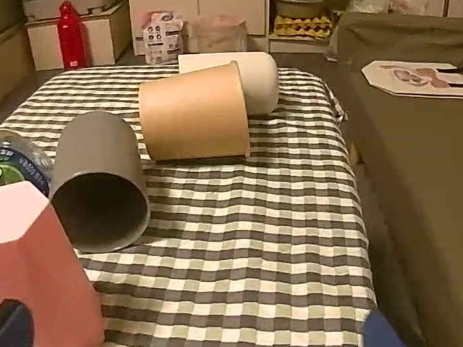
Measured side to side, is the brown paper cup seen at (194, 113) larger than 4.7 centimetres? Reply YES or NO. YES.
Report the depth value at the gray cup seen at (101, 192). About 33.1 centimetres.
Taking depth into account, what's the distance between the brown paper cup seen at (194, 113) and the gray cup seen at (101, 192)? About 9.9 centimetres.
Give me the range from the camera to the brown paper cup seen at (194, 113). About 33.2 centimetres.
